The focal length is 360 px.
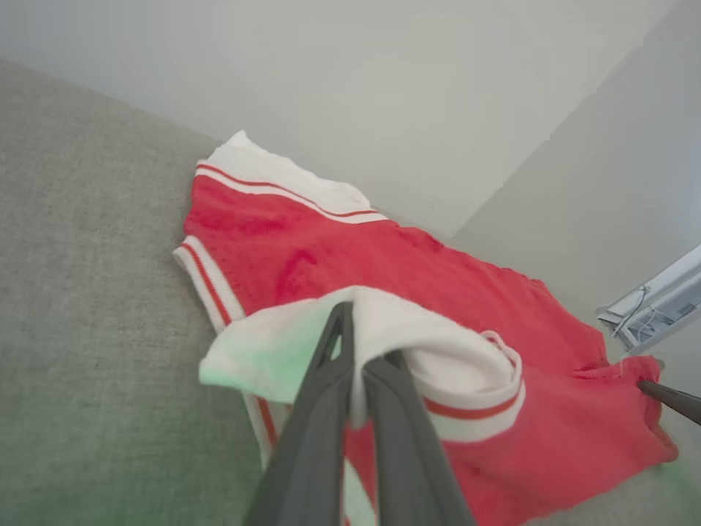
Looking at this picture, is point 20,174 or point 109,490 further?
point 20,174

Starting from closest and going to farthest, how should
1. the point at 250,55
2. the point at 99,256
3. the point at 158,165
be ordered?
1. the point at 99,256
2. the point at 158,165
3. the point at 250,55

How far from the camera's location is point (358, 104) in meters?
0.452

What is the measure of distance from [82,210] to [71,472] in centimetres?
11.2

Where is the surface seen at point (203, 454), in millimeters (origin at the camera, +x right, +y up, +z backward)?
(-50, -65, -123)

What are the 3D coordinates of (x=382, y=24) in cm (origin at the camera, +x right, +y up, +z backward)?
(3.5, 26.7, -38.6)

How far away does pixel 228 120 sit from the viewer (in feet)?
1.378

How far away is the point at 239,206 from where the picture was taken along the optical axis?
208 millimetres

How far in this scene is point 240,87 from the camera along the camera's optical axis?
15.61 inches

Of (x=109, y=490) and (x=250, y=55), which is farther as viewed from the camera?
(x=250, y=55)

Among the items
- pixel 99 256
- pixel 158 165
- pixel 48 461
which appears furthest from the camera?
pixel 158 165

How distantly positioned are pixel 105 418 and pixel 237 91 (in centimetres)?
37.7

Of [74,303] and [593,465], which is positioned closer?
[74,303]

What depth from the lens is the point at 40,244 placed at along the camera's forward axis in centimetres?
14.3

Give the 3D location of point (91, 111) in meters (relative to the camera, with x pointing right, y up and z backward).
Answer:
(-0.160, 0.093, -0.217)

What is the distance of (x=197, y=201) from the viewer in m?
0.195

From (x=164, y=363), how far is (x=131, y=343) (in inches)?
0.55

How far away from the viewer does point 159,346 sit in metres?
0.139

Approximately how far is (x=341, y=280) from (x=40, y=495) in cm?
14.6

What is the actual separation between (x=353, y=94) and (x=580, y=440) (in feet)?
1.365

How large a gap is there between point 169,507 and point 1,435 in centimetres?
5.2

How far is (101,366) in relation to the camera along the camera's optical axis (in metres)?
0.125

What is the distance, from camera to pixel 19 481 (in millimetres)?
96
